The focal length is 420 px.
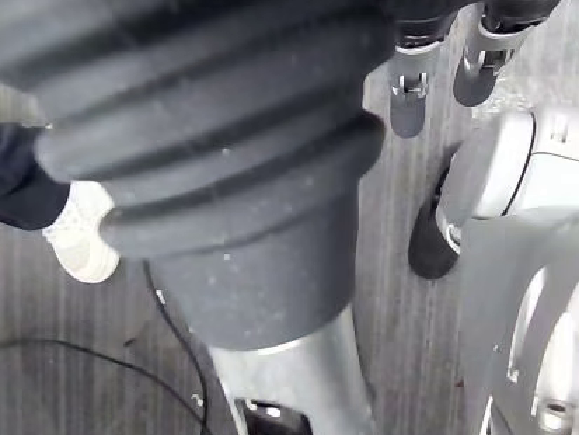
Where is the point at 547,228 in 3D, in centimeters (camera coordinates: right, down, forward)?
(10.9, 0.5, 18.1)

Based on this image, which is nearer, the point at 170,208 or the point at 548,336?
the point at 170,208

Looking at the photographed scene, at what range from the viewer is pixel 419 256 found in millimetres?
620

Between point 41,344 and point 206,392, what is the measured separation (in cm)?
34.9

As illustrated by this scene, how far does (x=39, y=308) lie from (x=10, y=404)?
0.227m

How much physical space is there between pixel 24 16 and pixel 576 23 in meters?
0.703

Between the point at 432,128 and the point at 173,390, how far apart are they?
24.38 inches

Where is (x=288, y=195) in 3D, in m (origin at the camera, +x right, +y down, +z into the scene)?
(0.000, -0.003, 0.055)

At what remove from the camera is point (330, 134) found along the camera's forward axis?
0.181 feet

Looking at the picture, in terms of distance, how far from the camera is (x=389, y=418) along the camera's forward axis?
2.203 feet

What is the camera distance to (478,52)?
0.178 metres

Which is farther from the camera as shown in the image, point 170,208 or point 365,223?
point 365,223

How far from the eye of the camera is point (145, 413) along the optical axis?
2.535 ft

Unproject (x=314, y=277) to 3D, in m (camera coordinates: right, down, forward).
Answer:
(0.004, 0.009, 0.061)

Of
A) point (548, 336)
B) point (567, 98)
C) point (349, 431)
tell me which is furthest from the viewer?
point (567, 98)

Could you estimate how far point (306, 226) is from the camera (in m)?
0.057

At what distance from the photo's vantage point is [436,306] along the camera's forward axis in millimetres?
640

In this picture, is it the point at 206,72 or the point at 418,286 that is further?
the point at 418,286

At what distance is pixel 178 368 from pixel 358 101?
772 millimetres

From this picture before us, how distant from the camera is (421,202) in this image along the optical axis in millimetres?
626

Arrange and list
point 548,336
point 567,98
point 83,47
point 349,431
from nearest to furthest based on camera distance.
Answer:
point 83,47 → point 349,431 → point 548,336 → point 567,98

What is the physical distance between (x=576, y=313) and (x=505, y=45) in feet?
0.351

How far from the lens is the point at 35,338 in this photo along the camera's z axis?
0.811 meters
